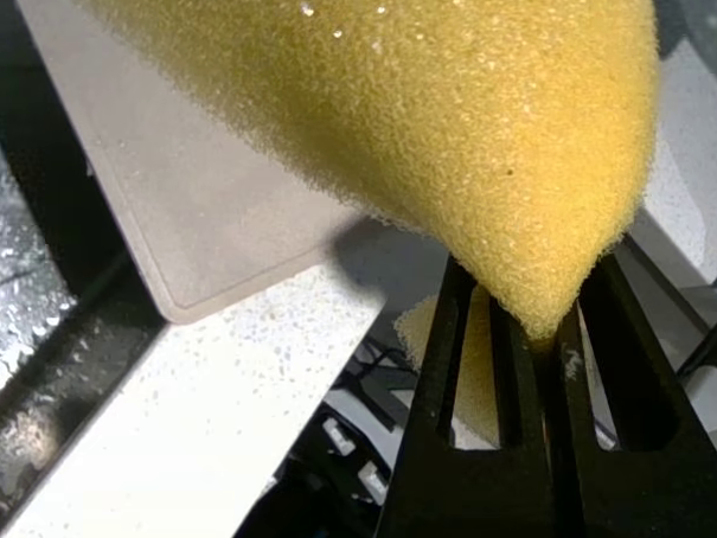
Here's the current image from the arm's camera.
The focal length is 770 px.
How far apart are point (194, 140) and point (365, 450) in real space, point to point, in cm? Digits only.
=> 81.7
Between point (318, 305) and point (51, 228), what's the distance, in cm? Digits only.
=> 25.3
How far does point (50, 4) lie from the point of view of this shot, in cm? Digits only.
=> 42.2
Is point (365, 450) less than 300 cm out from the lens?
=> yes
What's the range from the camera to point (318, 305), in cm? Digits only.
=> 47.9
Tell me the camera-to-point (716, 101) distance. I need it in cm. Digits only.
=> 70.0
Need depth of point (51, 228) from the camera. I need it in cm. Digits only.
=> 61.5
